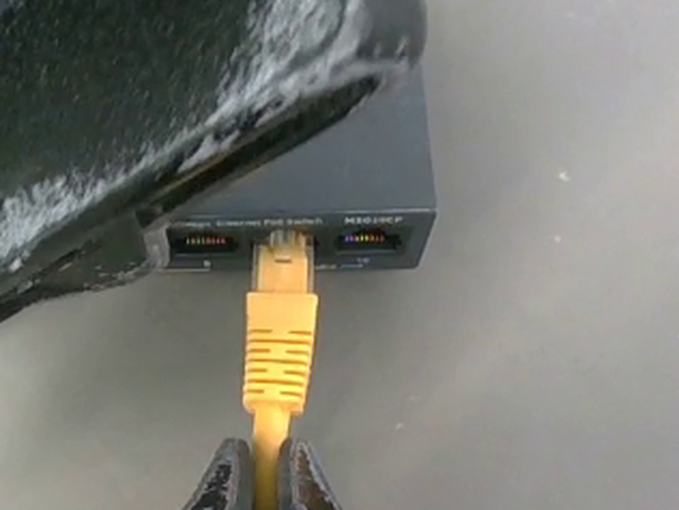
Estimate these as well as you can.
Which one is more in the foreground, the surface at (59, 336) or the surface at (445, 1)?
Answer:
The surface at (59, 336)
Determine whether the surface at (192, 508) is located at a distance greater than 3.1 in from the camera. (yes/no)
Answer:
Yes
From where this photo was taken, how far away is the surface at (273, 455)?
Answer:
5 in
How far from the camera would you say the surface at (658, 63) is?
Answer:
8 in
